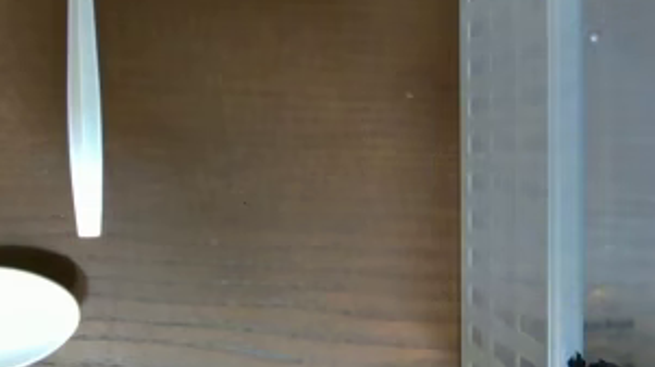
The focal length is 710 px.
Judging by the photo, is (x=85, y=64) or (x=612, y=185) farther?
(x=612, y=185)

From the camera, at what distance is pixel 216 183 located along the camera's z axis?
0.829ft

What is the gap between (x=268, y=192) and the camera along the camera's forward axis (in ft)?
0.844

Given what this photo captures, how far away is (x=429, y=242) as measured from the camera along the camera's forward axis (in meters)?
0.272

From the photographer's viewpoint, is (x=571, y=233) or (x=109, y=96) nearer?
(x=571, y=233)

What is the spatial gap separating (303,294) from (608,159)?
128mm

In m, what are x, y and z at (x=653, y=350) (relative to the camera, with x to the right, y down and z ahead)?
(0.123, 0.064, 0.293)

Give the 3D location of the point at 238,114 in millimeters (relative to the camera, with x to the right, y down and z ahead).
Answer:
(-33, -25, 254)

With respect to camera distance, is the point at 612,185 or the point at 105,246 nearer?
the point at 105,246

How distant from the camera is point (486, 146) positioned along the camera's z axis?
250 mm

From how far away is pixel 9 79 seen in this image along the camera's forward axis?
23.4 cm

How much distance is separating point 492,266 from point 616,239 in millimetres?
71

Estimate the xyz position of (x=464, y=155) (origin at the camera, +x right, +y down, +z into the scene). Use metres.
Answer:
(0.050, -0.011, 0.272)

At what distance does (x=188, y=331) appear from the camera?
0.252m

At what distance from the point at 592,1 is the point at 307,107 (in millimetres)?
118

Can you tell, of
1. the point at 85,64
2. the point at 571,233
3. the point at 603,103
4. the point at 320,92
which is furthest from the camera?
the point at 603,103

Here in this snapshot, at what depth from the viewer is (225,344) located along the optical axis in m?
0.256

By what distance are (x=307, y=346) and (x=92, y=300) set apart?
0.261ft

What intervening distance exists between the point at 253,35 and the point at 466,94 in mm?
82

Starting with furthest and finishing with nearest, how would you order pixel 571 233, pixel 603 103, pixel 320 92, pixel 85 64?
pixel 603 103 > pixel 320 92 > pixel 85 64 > pixel 571 233

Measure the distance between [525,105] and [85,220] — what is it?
14.9 cm

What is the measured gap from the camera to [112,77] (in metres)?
0.243

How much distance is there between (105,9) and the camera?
241mm
